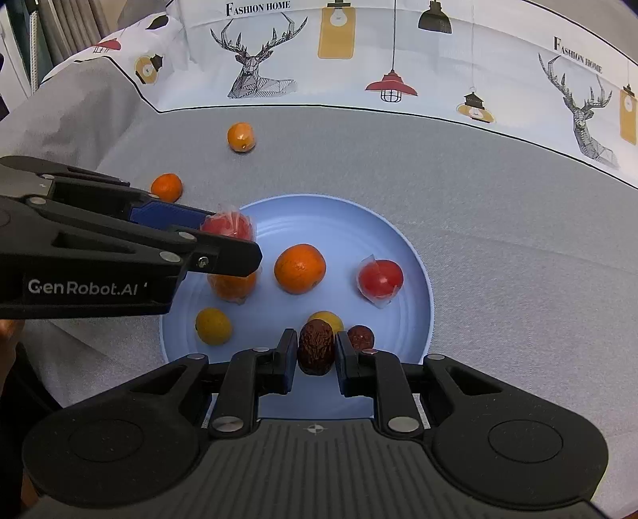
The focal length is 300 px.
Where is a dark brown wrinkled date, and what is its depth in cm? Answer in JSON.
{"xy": [315, 352], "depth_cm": 13.4}
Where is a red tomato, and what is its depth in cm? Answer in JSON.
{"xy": [382, 276], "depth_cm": 20.7}
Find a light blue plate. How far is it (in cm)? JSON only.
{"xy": [346, 231], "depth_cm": 24.9}
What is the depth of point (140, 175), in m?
0.340
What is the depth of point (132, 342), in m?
0.215
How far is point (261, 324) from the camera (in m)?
0.219
